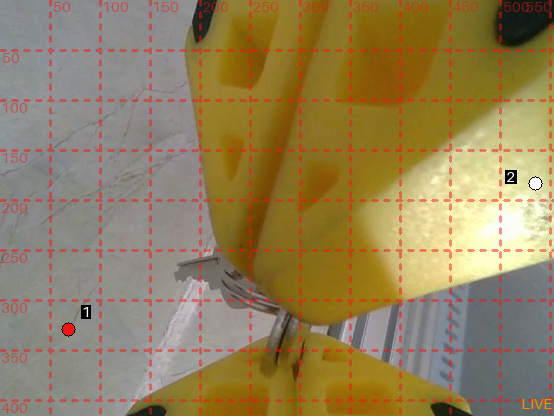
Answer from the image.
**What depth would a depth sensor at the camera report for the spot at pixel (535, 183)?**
3.7 centimeters

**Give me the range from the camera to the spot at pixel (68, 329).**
17.3 centimeters

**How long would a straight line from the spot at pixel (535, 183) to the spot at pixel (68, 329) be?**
18.0 centimeters

